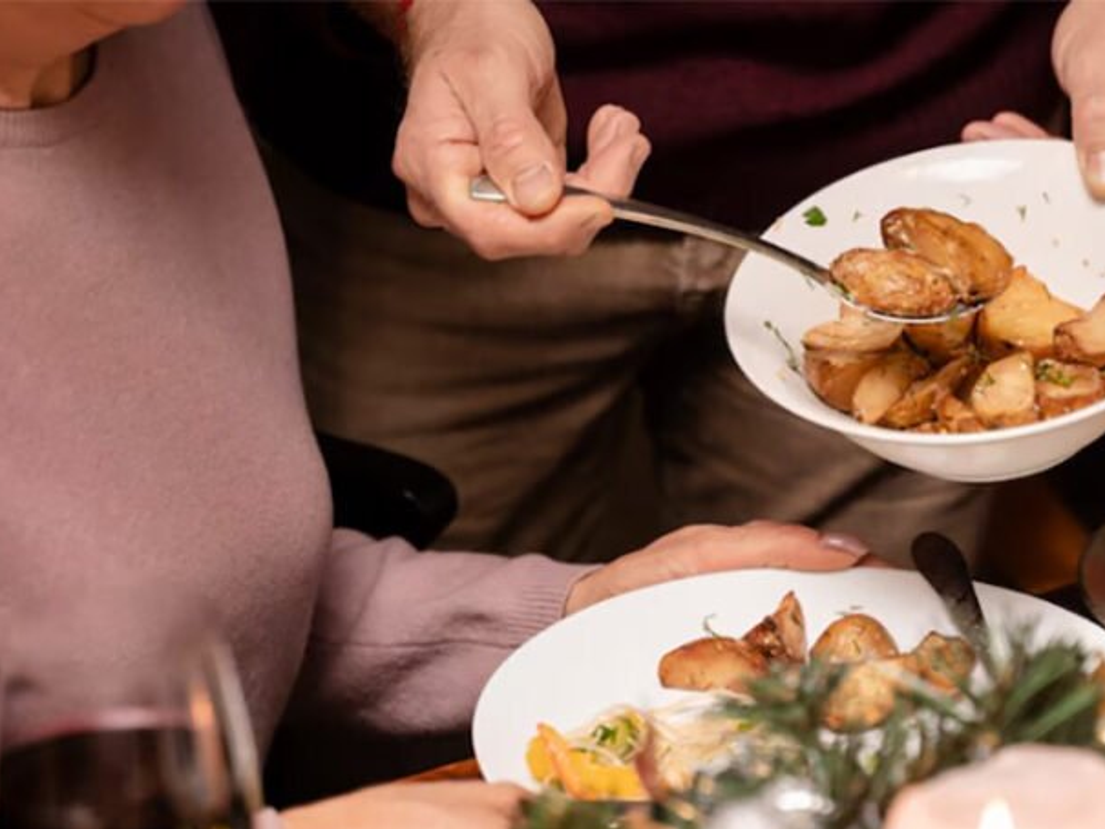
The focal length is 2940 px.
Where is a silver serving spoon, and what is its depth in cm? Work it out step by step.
Pixel: (729, 240)
Edges: (475, 176), (978, 311)
Span in the image = √((978 - 475)² + (311 - 176)²) = 521 px
True span ≈ 21.3 cm
Depth = focal length × true span / span in the image = 2940 × 21.3 / 521 = 120.2 cm
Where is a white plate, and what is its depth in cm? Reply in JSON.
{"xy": [729, 608], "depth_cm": 120.6}
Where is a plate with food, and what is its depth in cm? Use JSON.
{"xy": [724, 647], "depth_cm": 115.6}
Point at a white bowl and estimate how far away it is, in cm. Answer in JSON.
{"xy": [1040, 238], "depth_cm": 127.8}
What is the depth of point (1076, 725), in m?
0.925
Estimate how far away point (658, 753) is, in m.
1.107
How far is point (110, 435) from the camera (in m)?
1.234
